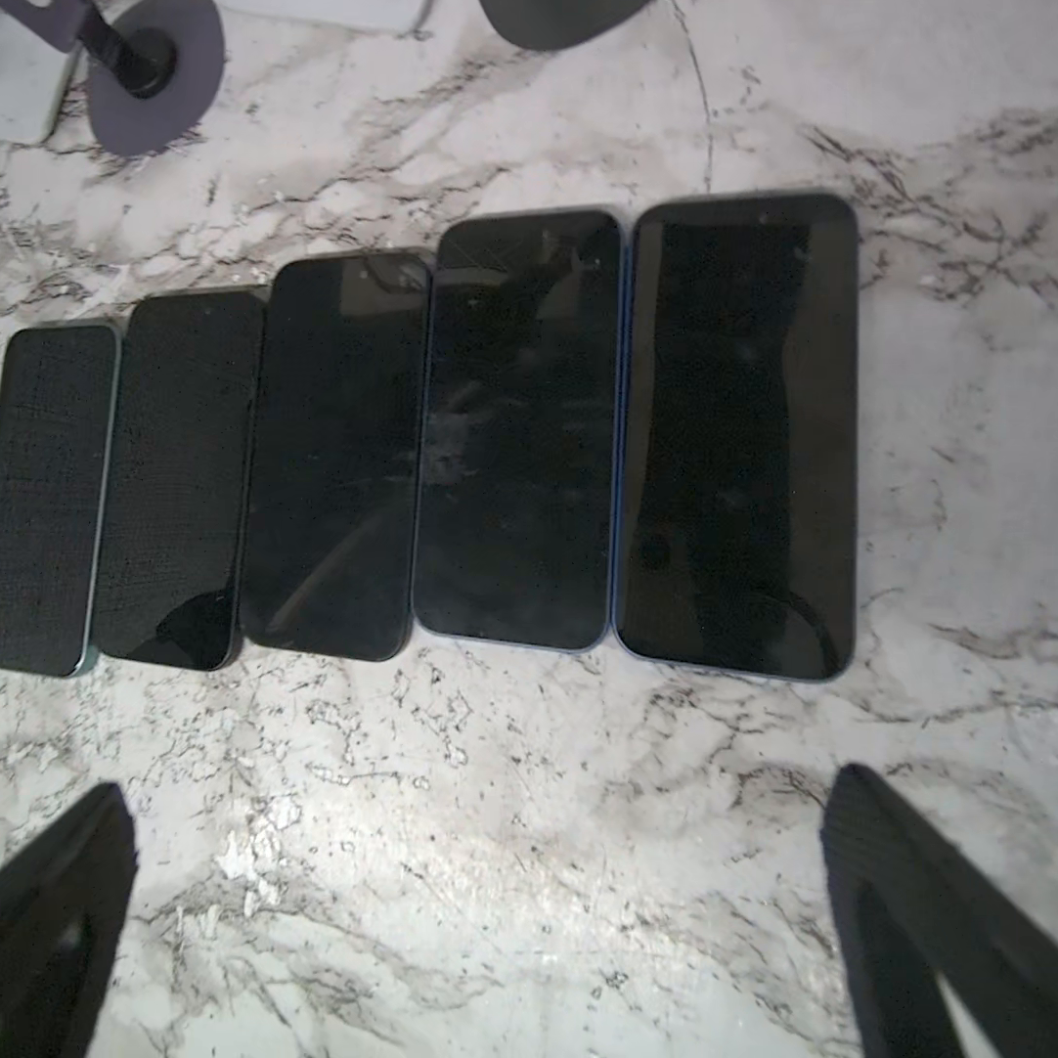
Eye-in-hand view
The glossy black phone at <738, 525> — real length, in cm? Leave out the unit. 14.5
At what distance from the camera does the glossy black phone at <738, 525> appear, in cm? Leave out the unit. 21.0
